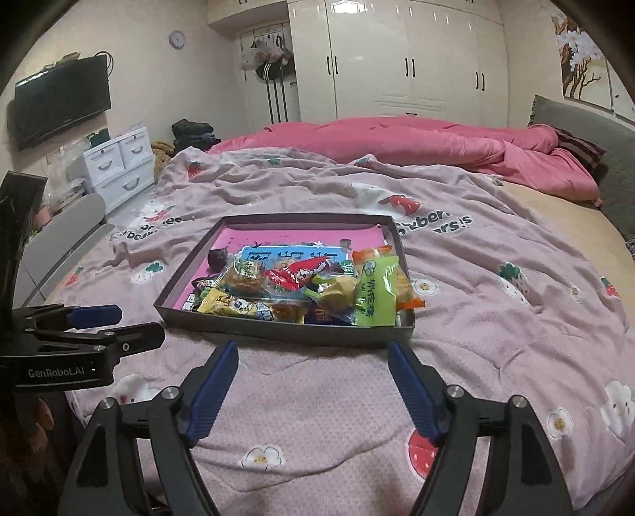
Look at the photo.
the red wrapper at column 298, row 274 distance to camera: 24.4 centimetres
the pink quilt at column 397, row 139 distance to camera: 67.8 centimetres
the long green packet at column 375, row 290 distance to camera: 22.7 centimetres
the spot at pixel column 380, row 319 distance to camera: 21.5 centimetres
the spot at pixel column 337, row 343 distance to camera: 23.9 centimetres
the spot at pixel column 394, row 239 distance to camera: 34.9 centimetres
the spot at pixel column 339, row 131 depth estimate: 76.0 centimetres
